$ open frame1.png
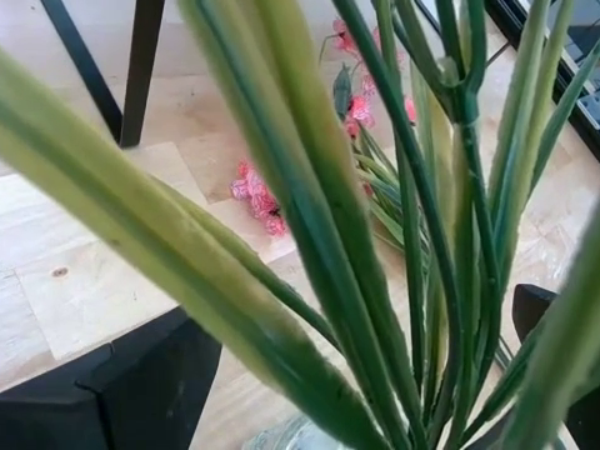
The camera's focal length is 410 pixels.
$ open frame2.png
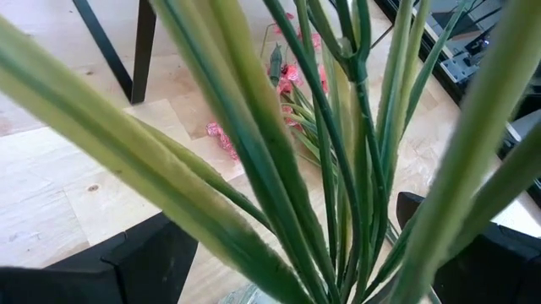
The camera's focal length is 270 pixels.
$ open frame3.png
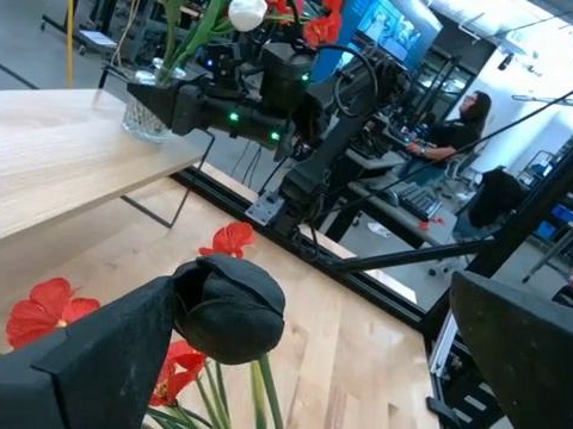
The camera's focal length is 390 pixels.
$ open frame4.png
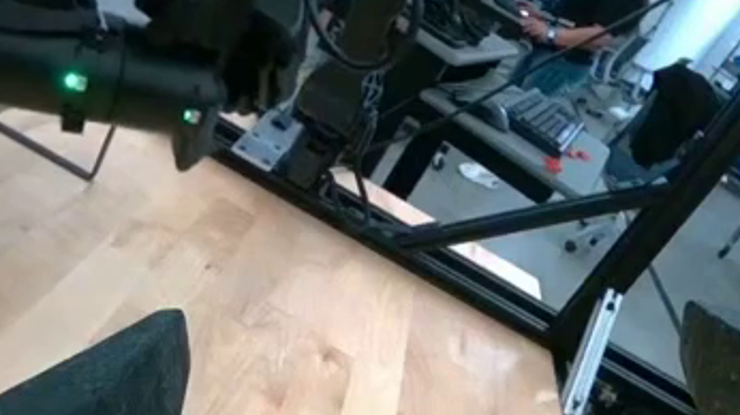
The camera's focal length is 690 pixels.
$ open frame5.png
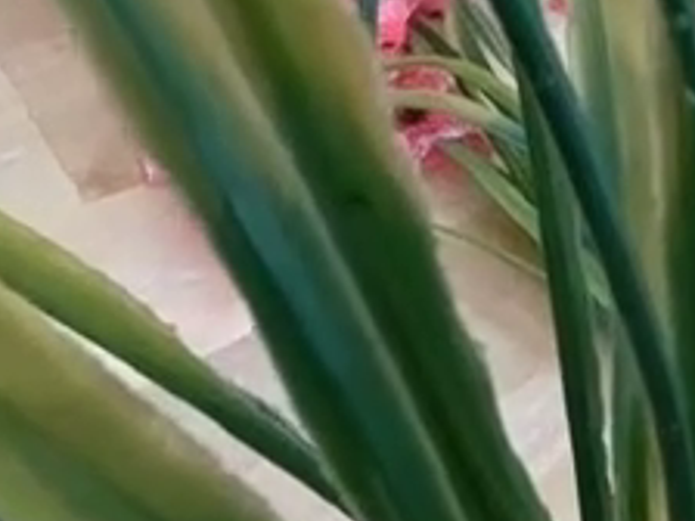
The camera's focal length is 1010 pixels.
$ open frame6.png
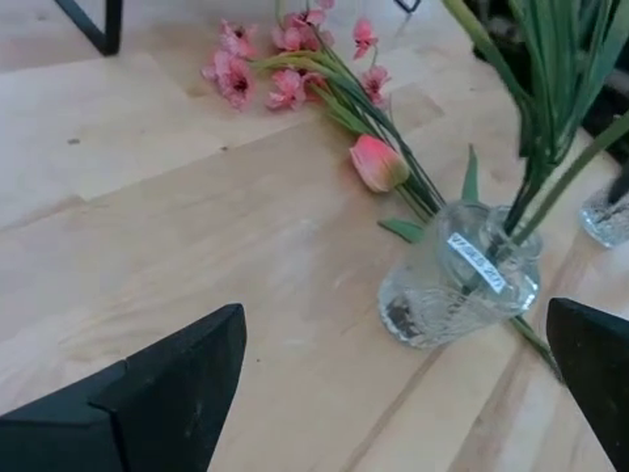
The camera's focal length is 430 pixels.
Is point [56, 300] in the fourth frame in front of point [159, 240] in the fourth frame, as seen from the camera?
Yep
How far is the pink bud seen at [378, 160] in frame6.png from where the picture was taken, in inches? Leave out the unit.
12.2
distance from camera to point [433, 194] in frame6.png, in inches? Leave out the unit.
13.8
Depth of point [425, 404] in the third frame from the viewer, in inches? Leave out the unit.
23.5
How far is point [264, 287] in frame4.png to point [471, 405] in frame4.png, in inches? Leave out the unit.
8.7
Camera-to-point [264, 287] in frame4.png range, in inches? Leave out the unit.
24.6
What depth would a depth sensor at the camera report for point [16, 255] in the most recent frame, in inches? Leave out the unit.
8.0
